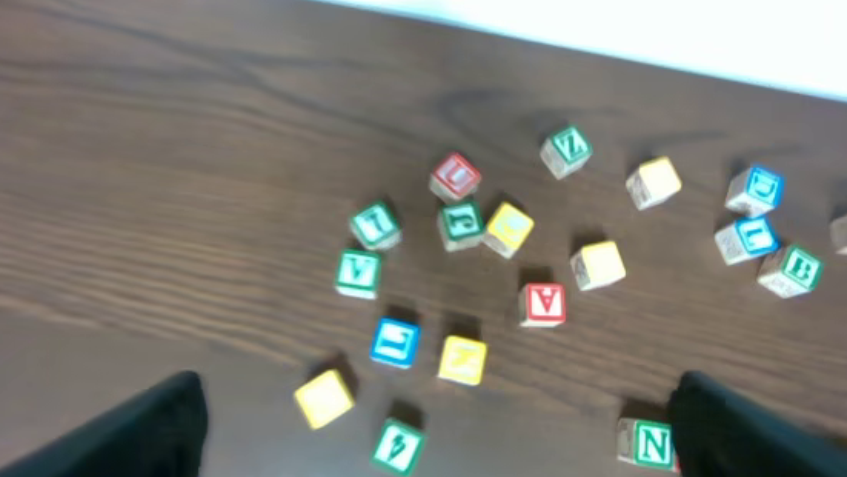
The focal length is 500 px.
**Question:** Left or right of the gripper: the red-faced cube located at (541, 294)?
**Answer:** Right

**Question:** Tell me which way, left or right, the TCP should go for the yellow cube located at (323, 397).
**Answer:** Left

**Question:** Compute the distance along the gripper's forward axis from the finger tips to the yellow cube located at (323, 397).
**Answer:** ~19.4 centimeters

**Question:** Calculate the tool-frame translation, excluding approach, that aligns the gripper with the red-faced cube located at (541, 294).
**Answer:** 8.5 centimeters right and 15.0 centimeters down

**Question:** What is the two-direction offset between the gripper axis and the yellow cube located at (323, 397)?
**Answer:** 7.8 centimeters left and 19.6 centimeters down

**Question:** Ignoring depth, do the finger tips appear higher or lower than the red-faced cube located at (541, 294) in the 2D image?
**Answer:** Lower

